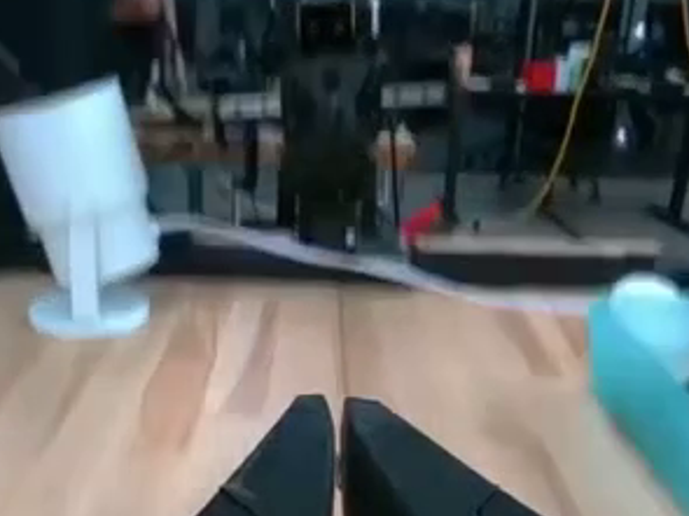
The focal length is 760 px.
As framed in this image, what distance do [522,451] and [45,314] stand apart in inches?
15.66

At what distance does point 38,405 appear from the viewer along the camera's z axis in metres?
0.49

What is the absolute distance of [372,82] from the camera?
586 mm

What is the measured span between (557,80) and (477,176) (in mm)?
646

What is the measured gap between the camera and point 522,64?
421.2 cm

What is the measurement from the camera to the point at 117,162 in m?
0.58

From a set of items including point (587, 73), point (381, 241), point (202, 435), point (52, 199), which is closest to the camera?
point (202, 435)

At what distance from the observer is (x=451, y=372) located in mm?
572

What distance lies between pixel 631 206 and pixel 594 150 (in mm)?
458

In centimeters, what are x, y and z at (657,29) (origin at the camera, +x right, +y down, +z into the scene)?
(161.5, -118.4, 418.2)

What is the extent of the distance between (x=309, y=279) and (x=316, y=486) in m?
0.68

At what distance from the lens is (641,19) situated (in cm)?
415.8

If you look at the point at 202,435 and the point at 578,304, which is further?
the point at 578,304

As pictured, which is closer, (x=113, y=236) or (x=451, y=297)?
(x=113, y=236)

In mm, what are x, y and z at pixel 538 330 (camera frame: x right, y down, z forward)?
(162, 62, 659)

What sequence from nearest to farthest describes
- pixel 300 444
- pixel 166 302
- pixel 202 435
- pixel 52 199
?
1. pixel 300 444
2. pixel 202 435
3. pixel 52 199
4. pixel 166 302

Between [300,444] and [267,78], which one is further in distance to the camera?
[267,78]

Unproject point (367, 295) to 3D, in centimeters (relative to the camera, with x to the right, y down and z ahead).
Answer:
(2.0, 3.6, 72.2)

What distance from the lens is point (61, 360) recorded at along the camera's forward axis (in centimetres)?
55.6

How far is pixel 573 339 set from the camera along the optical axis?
64.5cm

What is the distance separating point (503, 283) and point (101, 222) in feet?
1.32

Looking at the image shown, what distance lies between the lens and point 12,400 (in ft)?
1.61

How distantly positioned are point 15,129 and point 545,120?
13.400 ft
